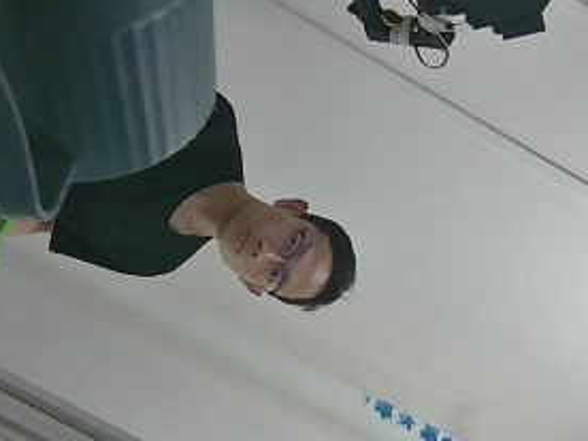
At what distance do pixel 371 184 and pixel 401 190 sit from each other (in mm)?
88

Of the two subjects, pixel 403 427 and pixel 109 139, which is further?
pixel 403 427

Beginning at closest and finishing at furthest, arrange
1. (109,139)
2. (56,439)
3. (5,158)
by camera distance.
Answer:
(5,158) < (109,139) < (56,439)

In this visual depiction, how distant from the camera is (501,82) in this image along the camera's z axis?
8.386ft

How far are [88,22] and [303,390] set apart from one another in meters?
2.65

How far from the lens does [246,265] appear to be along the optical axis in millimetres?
1815

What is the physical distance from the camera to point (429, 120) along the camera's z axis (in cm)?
266.5

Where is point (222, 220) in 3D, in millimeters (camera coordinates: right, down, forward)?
(-130, 0, 1855)

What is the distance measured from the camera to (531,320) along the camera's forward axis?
290.3cm

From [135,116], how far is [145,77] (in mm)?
14

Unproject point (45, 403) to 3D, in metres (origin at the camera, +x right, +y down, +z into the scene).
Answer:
(-0.165, 0.123, 0.687)

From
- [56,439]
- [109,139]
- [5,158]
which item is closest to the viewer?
[5,158]

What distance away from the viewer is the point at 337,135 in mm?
2770

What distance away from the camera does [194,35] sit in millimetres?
284

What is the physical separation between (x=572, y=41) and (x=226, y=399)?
4.509 feet

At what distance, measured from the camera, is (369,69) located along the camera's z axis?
2.64 m

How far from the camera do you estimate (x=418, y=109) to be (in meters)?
2.66

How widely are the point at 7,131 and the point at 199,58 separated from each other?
65 millimetres

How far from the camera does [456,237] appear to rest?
9.283 ft

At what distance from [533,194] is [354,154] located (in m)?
0.51

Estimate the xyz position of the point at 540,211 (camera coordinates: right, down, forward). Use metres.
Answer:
(0.686, -0.024, 2.716)

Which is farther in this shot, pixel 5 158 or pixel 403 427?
pixel 403 427
